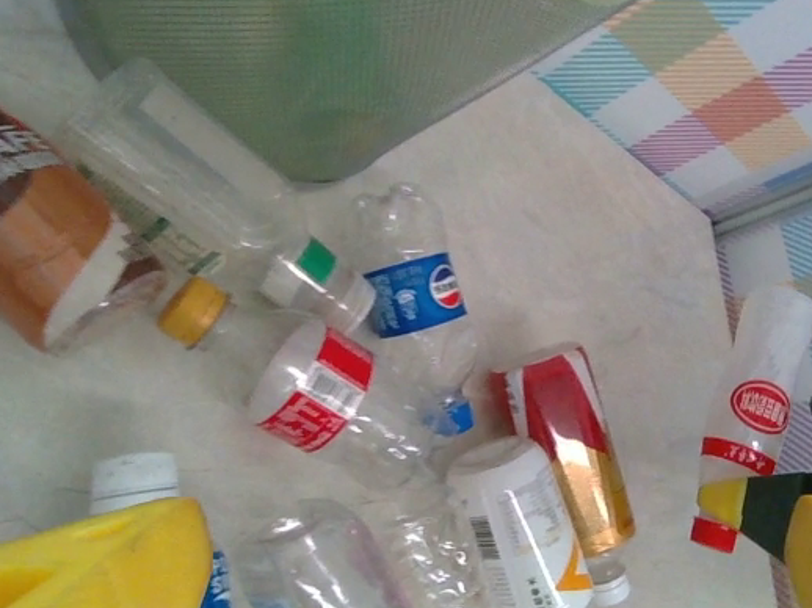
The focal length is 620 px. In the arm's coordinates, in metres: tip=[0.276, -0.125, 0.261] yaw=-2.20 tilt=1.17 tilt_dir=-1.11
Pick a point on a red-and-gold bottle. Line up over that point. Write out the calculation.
Red-and-gold bottle: at (572, 453)
Where the gripper would land: (39, 596)
Offset right in the image ≈ 0.262 m
Offset up in the image ≈ 0.092 m
Image right, in the arm's axes = (cos(yaw), sin(yaw)) = (cos(-2.20), sin(-2.20)) = (-0.589, -0.808)
Image up, in the arm's axes = (-sin(yaw), cos(yaw)) = (0.808, -0.589)
Move = offset right × image right + offset up × image up = 0.262 × (-0.589, -0.808) + 0.092 × (0.808, -0.589) = (-0.080, -0.266) m
New position = tip + move = (0.276, -0.125) + (-0.080, -0.266) = (0.196, -0.391) m
Distance to move = √((-0.080)² + (-0.266)²) = 0.278 m
Lined up before moving (within 0.02 m)? 0.278 ≥ 0.02, so no
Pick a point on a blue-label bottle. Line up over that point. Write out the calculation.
Blue-label bottle: at (416, 289)
Where the gripper would land: (39, 596)
Offset right in the image ≈ 0.128 m
Offset up in the image ≈ 0.165 m
Image right, in the arm's axes = (cos(yaw), sin(yaw)) = (cos(-2.20), sin(-2.20)) = (-0.589, -0.808)
Image up, in the arm's axes = (-sin(yaw), cos(yaw)) = (0.808, -0.589)
Move = offset right × image right + offset up × image up = 0.128 × (-0.589, -0.808) + 0.165 × (0.808, -0.589) = (0.058, -0.201) m
New position = tip + move = (0.276, -0.125) + (0.058, -0.201) = (0.334, -0.326) m
Distance to move = √(0.058² + (-0.201)²) = 0.209 m
Lined up before moving (within 0.02 m)? 0.209 ≥ 0.02, so no
